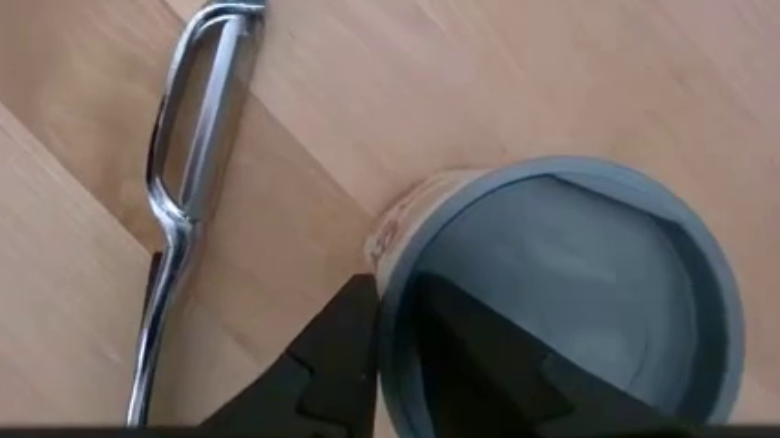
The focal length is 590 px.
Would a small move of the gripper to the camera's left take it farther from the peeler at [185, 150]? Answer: no
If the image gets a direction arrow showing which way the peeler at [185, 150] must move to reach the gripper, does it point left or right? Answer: right
